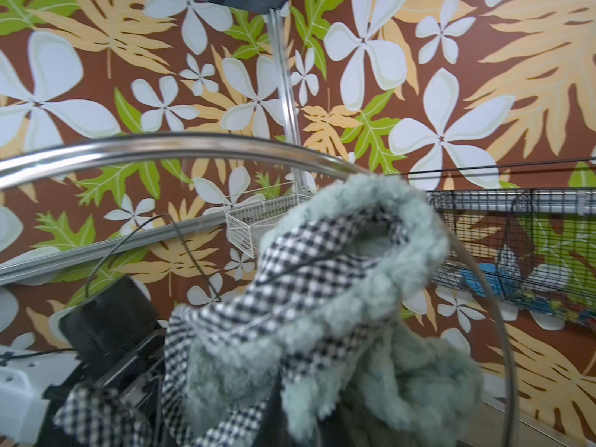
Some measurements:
1. Depth of the point at column 580, row 284 from the viewer?
A: 9cm B: 38cm C: 19cm D: 79cm
B
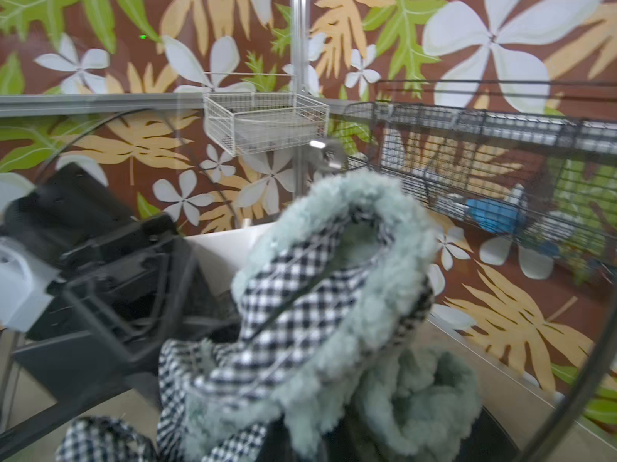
2. Depth of the point at column 335, row 43 from the viewer?
A: 38cm B: 63cm
B
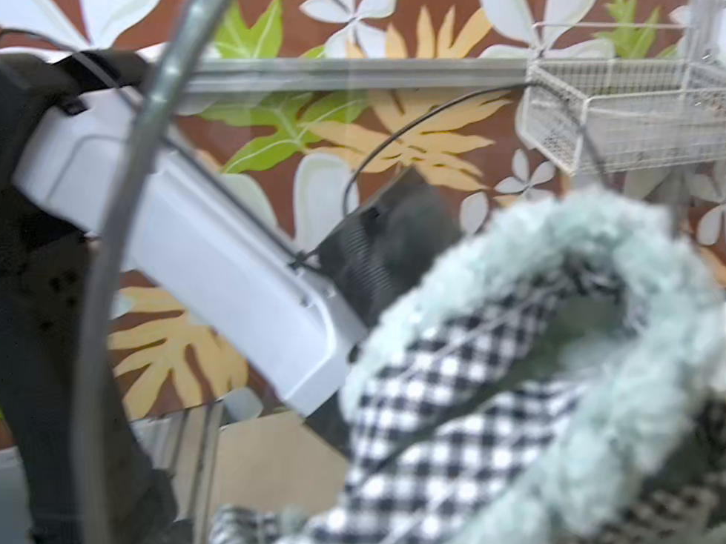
3. Depth of the point at column 282, row 156 from the viewer?
A: 138cm B: 294cm C: 31cm D: 65cm
D
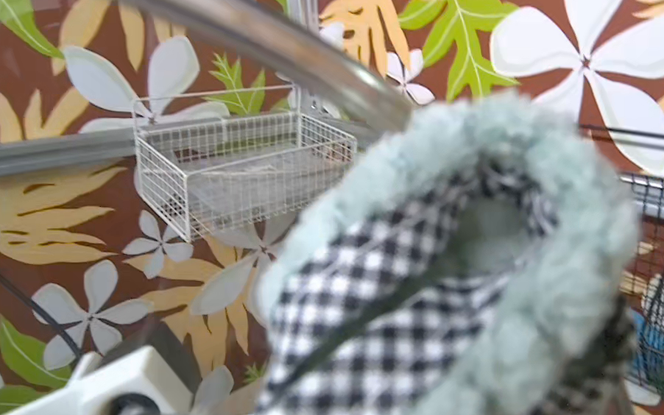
4. Depth of the point at column 375, row 0 from the viewer?
A: 122cm B: 69cm
B
